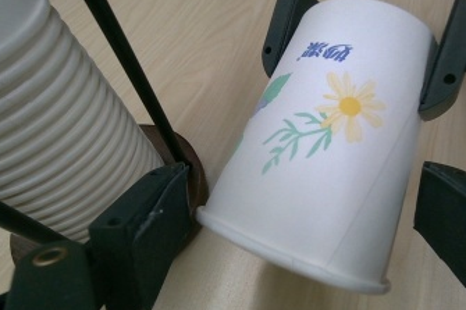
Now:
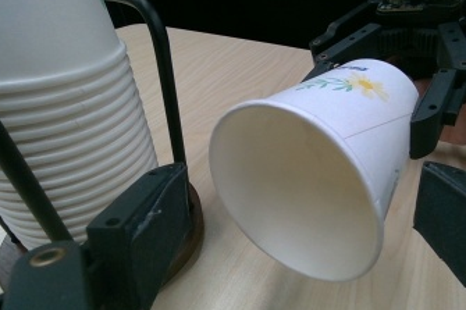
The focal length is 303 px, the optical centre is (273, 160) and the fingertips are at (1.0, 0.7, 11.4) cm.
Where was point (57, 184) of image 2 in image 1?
[23, 188]
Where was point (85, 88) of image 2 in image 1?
[3, 78]
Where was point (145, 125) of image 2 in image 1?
[109, 94]
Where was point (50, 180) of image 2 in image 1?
[10, 187]
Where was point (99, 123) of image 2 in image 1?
[43, 113]
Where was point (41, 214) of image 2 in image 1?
[18, 227]
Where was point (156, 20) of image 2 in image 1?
out of view
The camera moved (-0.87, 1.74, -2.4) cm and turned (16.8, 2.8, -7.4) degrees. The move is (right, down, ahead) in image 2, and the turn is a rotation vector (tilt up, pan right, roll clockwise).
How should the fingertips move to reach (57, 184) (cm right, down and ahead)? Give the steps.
In image 1: (23, 188)
Lens distortion: small
With the camera's turn undone = (23, 188) rotated by (-16.8, -2.8, 7.4) degrees = (-27, 248)
Disparity in x = -27 - 57 = -84 px
Pixels from centre = -27 - 273 = -300 px
Depth = (focal length * move right - pixels from centre * move ahead) / disparity = (303 * (-0.87) - (-300) * (-2.4)) / (-84) = (-263.61 - 720) / (-84) = -983.61 / (-84) = 11.7 cm
Right of the camera = (x - centre x) * depth / focal length = (57 - 273) * 11.7 / 303 = -8.3 cm
Down from the camera = (y - centre y) * depth / focal length = (184 - 160) * 11.7 / 303 = 0.9 cm
From the fingertips = (right, down, depth) - fingertips = (-8.3, 0.9, 11.7) - (1.0, 0.7, 11.4) = (-9.3, 0.2, 0.3) cm
Would the fingertips close on that exact spot? no
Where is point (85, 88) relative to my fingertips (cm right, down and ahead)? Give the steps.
In image 1: (3, 78)
Lens distortion: small
With the camera's turn undone = (3, 78) rotated by (-16.8, -2.8, 7.4) degrees = (-2, 133)
Disparity in x = -2 - 85 = -87 px
Pixels from centre = -2 - 273 = -275 px
Depth = (focal length * move right - pixels from centre * move ahead) / disparity = (303 * (-0.87) - (-275) * (-2.4)) / (-87) = (-263.61 - 660) / (-87) = -923.61 / (-87) = 10.6 cm
Right of the camera = (x - centre x) * depth / focal length = (85 - 273) * 10.6 / 303 = -6.6 cm
Down from the camera = (y - centre y) * depth / focal length = (88 - 160) * 10.6 / 303 = -2.5 cm
From the fingertips = (right, down, depth) - fingertips = (-6.6, -2.5, 10.6) - (1.0, 0.7, 11.4) = (-7.6, -3.2, -0.8) cm
Would the fingertips close on that exact spot? no
